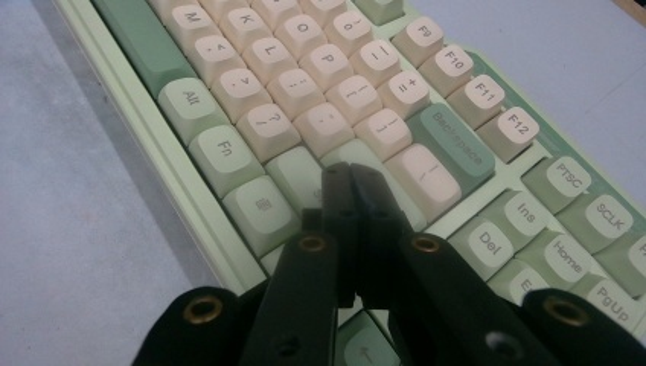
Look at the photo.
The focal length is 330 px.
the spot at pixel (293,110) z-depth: 12 cm
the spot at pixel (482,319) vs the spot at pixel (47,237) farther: The spot at pixel (47,237)
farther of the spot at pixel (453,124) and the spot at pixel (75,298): The spot at pixel (453,124)
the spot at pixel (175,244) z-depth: 12 cm
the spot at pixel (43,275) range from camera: 11 cm
